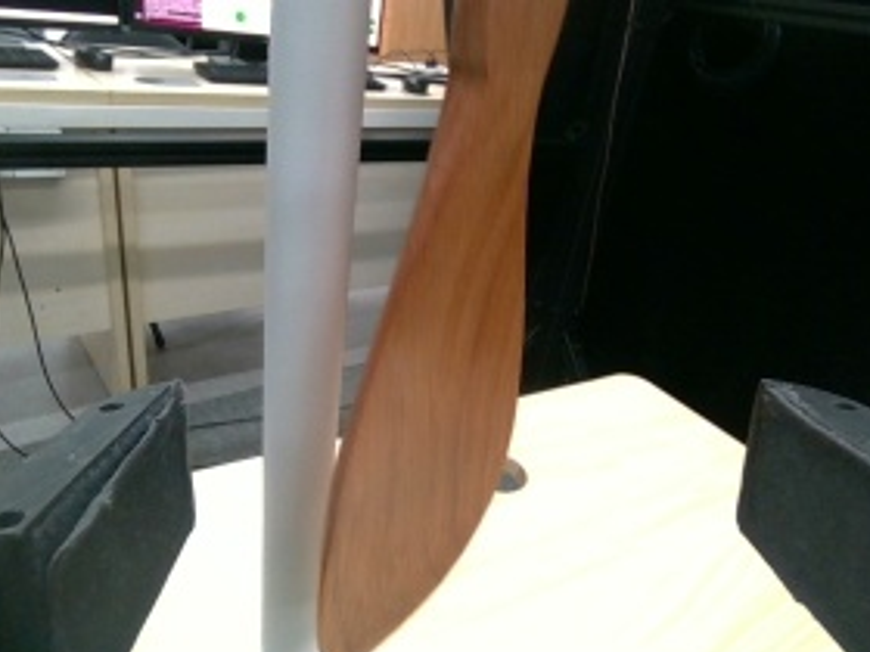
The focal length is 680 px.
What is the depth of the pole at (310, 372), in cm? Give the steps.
Actual size ~ 1.8 cm
Endpoints: (266, 371), (341, 373)
Size in pixels = sqrt((341 - 266)**2 + (373 - 371)**2) = 75 px
Depth = focal length * actual size / size in pixels = 680 * 1.8 / 75 = 16.3 cm
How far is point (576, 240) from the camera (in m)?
1.471
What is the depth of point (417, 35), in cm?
200.2
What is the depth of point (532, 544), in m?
0.477
